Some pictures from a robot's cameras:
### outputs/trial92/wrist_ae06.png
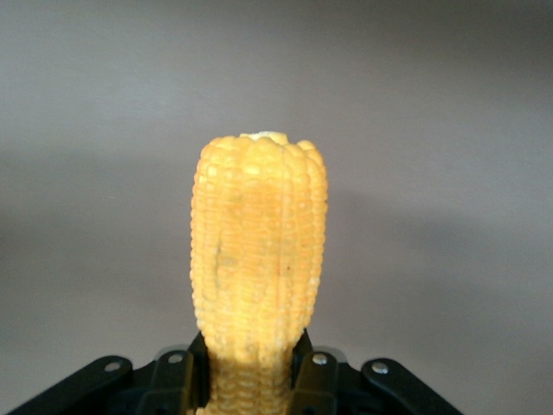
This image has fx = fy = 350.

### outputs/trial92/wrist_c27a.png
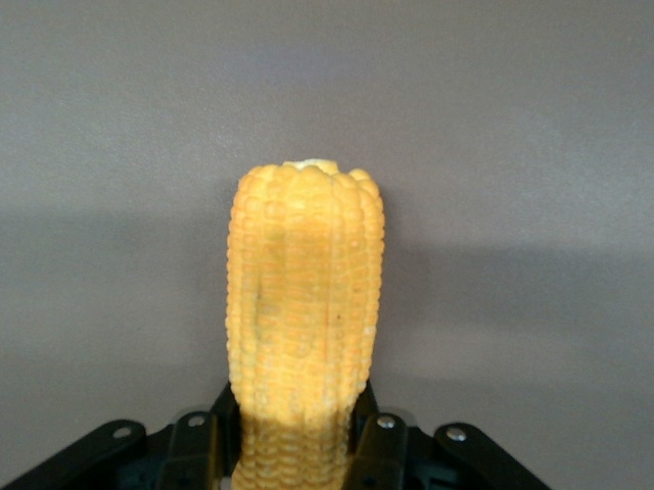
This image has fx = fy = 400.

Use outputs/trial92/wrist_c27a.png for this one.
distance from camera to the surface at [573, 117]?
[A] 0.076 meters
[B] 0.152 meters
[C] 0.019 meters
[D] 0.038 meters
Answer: B
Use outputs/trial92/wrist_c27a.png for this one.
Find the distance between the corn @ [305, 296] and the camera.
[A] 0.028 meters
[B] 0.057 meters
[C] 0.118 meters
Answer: C
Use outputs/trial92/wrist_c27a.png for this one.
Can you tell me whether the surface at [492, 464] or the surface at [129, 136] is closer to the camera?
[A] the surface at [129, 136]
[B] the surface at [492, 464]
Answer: B
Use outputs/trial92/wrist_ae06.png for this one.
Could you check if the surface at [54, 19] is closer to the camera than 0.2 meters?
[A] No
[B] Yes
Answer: A
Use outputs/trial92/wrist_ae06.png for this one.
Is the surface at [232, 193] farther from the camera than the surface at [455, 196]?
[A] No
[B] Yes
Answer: A
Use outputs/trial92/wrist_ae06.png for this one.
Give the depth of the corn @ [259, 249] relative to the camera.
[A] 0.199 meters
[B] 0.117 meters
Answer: B
